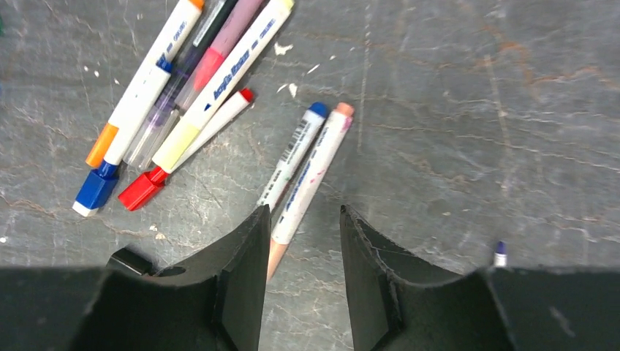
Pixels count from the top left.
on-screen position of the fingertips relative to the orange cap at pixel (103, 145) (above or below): below
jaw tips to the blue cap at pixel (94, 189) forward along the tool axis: 0.035 m
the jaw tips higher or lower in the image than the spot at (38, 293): higher
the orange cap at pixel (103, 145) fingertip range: 0.135 m
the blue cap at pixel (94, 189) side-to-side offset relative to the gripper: 0.130 m to the left
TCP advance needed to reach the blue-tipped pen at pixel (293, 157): 0.046 m
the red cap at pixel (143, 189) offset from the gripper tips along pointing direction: 0.034 m
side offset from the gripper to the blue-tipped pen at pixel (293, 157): 0.007 m to the left
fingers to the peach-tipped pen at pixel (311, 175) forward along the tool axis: 0.040 m
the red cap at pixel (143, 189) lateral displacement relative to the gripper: 0.099 m to the left
